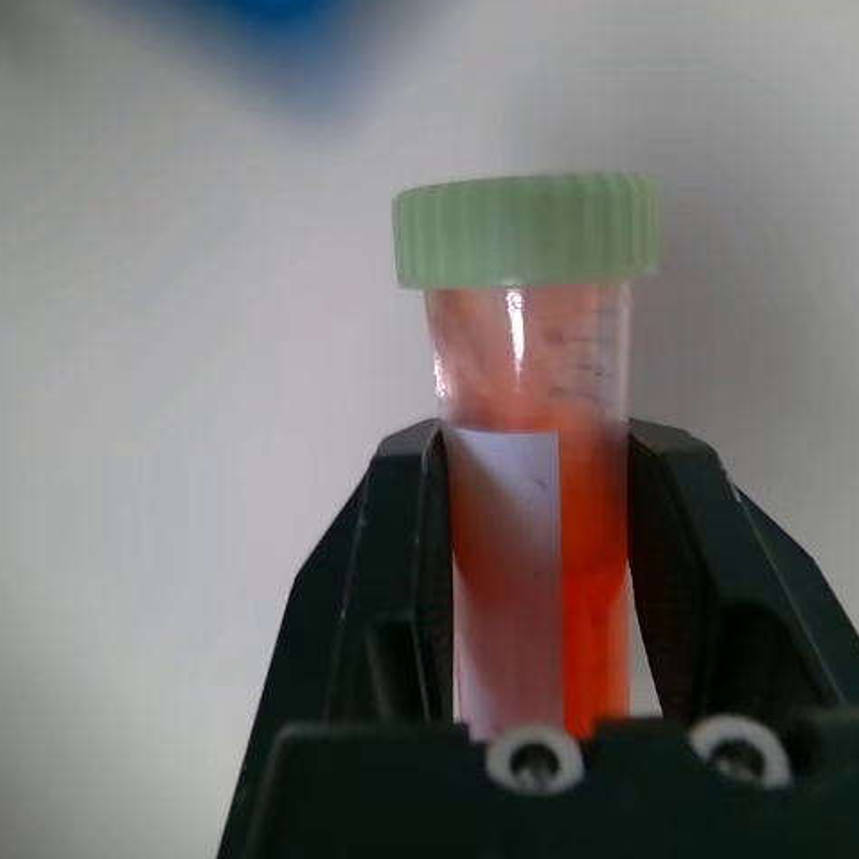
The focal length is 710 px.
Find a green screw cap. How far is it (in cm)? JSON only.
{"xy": [514, 230], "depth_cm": 7.8}
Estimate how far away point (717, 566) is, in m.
0.066
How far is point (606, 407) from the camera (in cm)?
8.7
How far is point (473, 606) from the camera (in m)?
0.092
